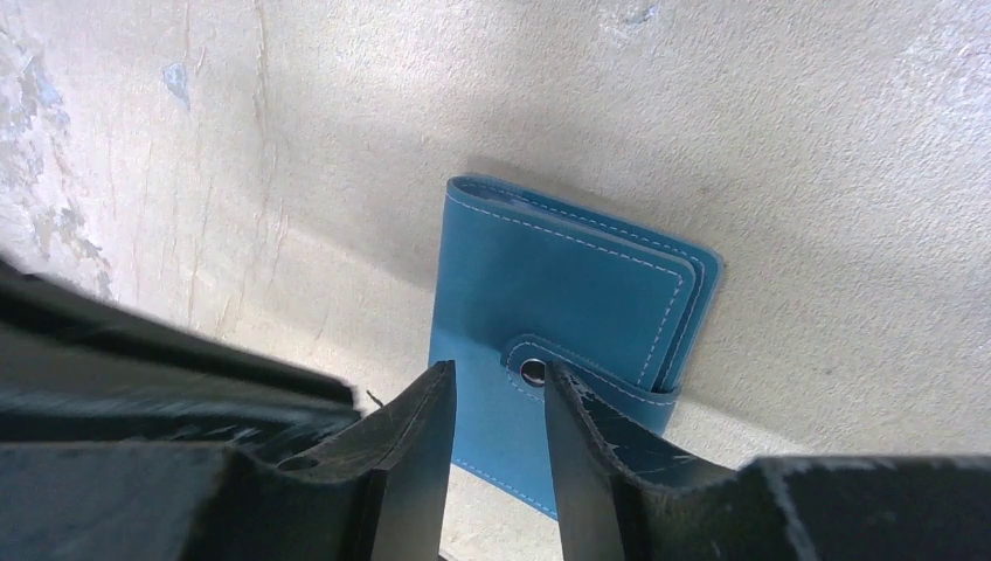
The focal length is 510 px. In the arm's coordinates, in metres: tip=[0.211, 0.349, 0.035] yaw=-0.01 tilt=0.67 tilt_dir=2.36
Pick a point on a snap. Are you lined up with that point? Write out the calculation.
Snap: pixel (533, 372)
Where the gripper would land, going straight down: (514, 362)
Gap right in the image: about 0.006 m
Gap up in the image: about -0.002 m
Image right, in the arm's axes = (cos(yaw), sin(yaw)) = (cos(-0.01), sin(-0.01)) = (1.000, -0.010)
Image up, in the arm's axes = (-sin(yaw), cos(yaw)) = (0.010, 1.000)
Move = gap right * image right + gap up * image up = 0.006 * (1.000, -0.010) + (-0.002) * (0.010, 1.000) = (0.006, -0.002) m
Goal = tip + move = (0.211, 0.349) + (0.006, -0.002) = (0.217, 0.347) m
Distance to move = sqrt(0.006^2 + (-0.002)^2) = 0.006 m
Lined up (within 0.02 m)? 0.006 < 0.02, so yes
